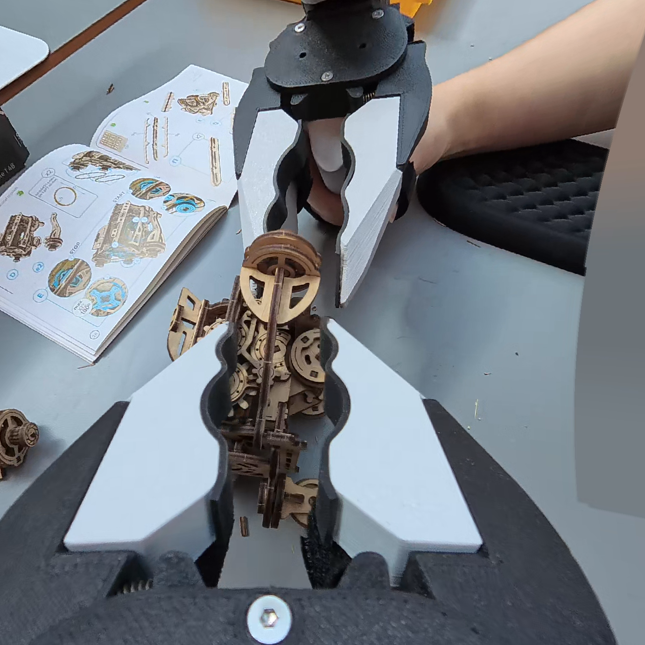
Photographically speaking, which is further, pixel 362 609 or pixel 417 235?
pixel 417 235

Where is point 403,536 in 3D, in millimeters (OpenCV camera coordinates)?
(14, 37, 62)

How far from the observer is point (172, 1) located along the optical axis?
45.8 cm

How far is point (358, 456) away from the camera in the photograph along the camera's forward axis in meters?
0.077

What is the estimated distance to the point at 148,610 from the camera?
0.148 feet

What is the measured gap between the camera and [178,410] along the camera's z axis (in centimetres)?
8.5

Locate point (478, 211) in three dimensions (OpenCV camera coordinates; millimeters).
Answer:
(110, -77, 296)

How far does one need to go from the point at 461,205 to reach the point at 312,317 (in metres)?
0.189

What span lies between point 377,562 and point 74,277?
0.864 ft

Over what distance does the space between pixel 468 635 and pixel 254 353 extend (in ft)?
0.381

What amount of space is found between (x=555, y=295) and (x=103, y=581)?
1.014 ft

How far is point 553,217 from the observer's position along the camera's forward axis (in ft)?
0.980

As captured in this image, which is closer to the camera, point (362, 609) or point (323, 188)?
point (362, 609)

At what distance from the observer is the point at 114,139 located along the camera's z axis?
0.315m

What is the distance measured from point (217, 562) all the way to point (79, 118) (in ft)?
1.257

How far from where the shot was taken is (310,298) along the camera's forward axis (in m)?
0.153

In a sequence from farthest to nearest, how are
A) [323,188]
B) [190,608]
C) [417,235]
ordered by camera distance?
[417,235]
[323,188]
[190,608]

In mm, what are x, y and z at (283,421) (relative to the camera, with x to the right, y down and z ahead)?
(-16, 40, 147)

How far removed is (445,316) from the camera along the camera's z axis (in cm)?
26.6

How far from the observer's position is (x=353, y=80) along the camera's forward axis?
198mm

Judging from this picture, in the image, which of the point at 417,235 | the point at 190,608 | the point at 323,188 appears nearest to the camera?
the point at 190,608

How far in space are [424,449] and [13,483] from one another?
0.715 feet
